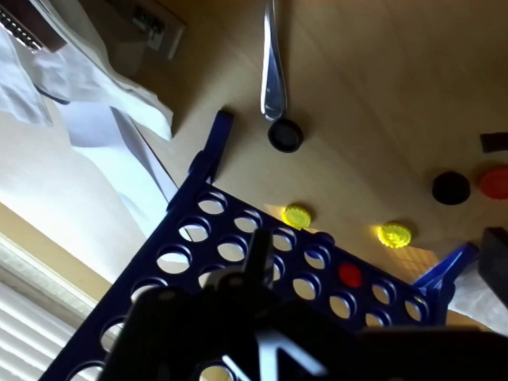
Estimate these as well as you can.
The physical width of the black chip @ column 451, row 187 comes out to 3 cm.
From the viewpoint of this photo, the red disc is 35 cm away.
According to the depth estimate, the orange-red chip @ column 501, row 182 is 31 cm from the camera.
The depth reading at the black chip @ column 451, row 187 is 33 cm.
